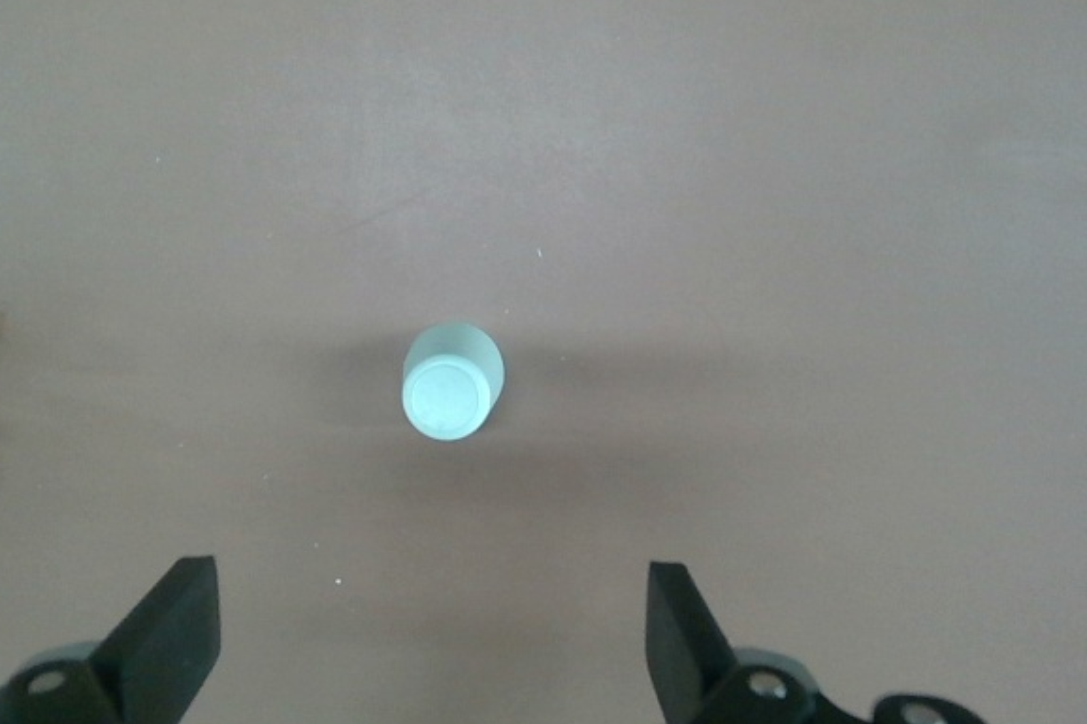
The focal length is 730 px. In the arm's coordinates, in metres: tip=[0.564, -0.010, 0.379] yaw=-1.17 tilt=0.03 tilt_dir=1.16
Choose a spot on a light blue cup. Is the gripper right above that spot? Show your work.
Light blue cup: pixel (453, 362)
Going straight down, the gripper lands at: (478, 361)
Gap right in the picture ≈ -0.015 m
Gap up in the picture ≈ 0.002 m
Picture right, in the arm's axes = (cos(yaw), sin(yaw)) = (cos(-1.17), sin(-1.17)) = (0.390, -0.921)
Picture up, in the arm's axes = (-sin(yaw), cos(yaw)) = (0.921, 0.390)
Move = gap right * picture right + gap up * picture up = -0.015 * (0.390, -0.921) + 0.002 * (0.921, 0.390) = (-0.004, 0.015) m
Target = tip + move = (0.564, -0.010) + (-0.004, 0.015) = (0.560, 0.005) m
Distance to move = sqrt((-0.004)^2 + 0.015^2) = 0.016 m
Lined up (within 0.02 m)? 0.016 < 0.02, so yes
